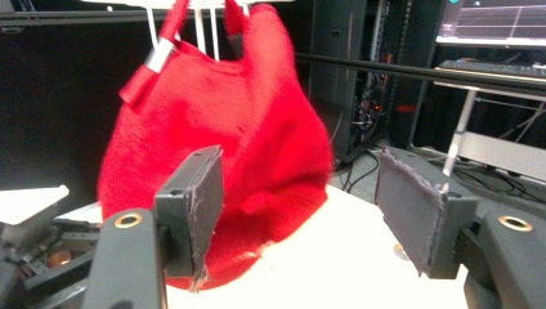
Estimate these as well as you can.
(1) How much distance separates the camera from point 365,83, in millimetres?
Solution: 1969 mm from the camera.
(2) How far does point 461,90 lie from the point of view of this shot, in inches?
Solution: It's 72.6 in away.
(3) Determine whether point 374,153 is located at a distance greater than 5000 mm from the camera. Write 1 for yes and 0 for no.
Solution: 0
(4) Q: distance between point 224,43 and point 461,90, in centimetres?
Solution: 156.3 cm or so.
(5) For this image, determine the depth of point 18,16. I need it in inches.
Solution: Point 18,16 sits about 33.1 in away.
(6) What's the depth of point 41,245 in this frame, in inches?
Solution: 12.0 in, roughly.
